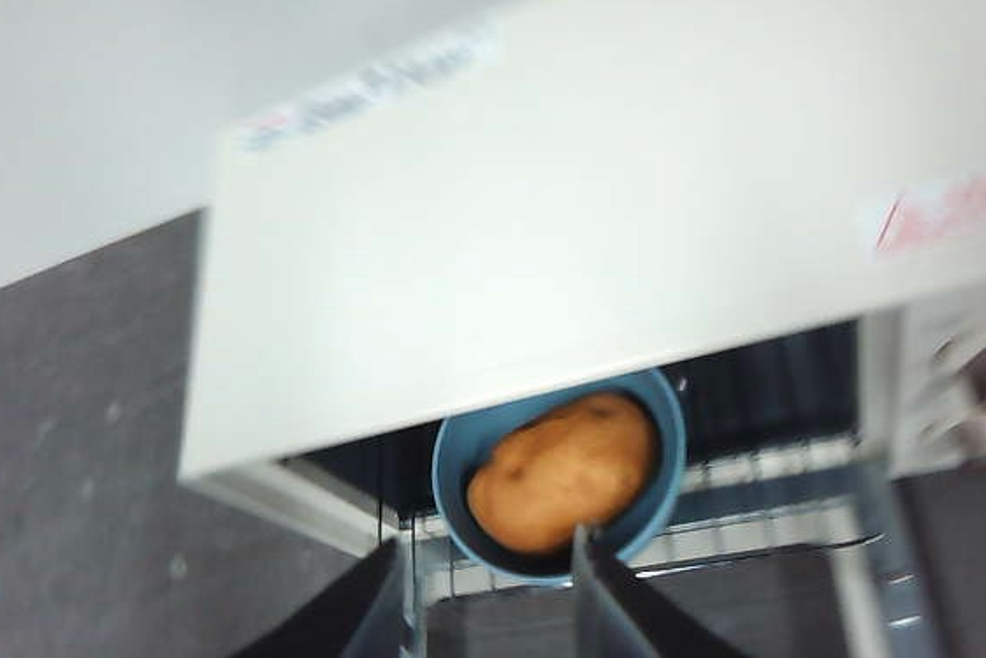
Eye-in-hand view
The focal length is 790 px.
**Question:** How long is the potato physically? Give it in cm. Number only.
**Answer:** 9.1

**Question:** Could you tell me the width of the potato? Give it in cm. Number only.
**Answer:** 5.3

**Question:** Measure the straight-line distance from the blue bowl at pixel (470, 435) to the potato at pixel (566, 470). Give it in cm. Number only.
**Answer:** 5.7

**Question:** From where this photo was taken, how far away is the blue bowl? Give it in cm. Number only.
**Answer:** 37.9

